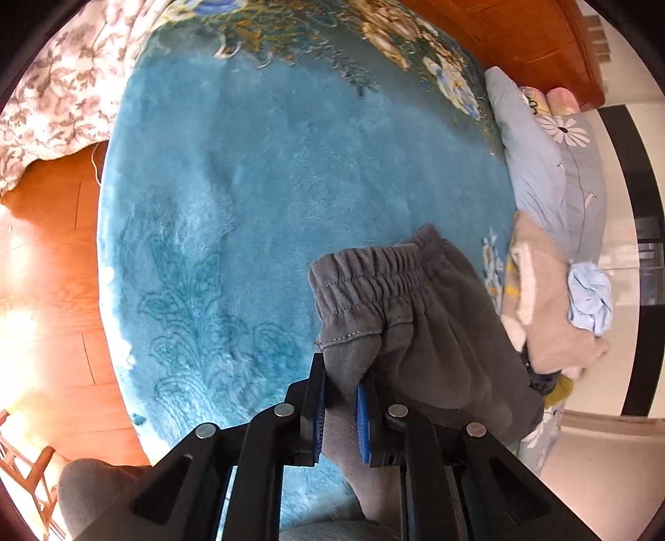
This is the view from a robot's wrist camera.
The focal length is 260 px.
Could you figure out which of point [206, 293] and point [453, 176] is farther away? Return JSON. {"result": "point [453, 176]"}
When you look at this picture and think about how far things are from the camera, which would you say is nearer, the teal plush blanket at [258, 175] or point [422, 428]? Return JSON. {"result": "point [422, 428]"}
What's the distance to point [218, 266] from the camera position (m)? Return JSON. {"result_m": 0.192}
is point [257, 373] closer than 0.1 m to the camera
Return JSON. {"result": false}
